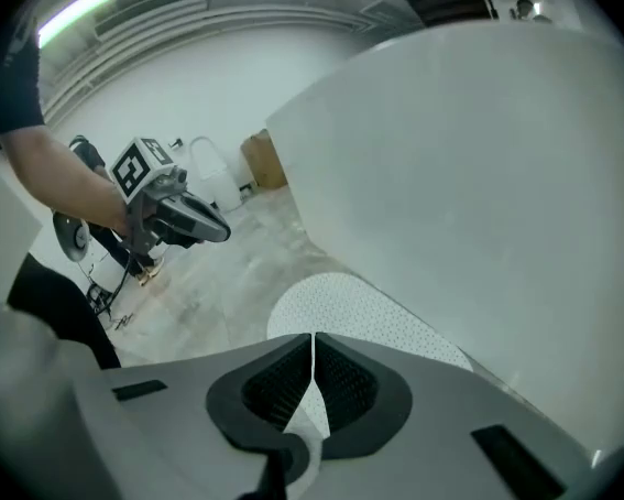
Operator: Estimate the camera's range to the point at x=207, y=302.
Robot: About 73.2 centimetres.
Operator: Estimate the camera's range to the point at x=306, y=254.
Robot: About 78.6 centimetres.
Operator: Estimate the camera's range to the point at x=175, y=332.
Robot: About 62.6 centimetres.
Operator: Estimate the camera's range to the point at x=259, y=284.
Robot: About 71.9 centimetres.
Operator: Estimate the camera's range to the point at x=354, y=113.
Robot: About 24.1 centimetres.
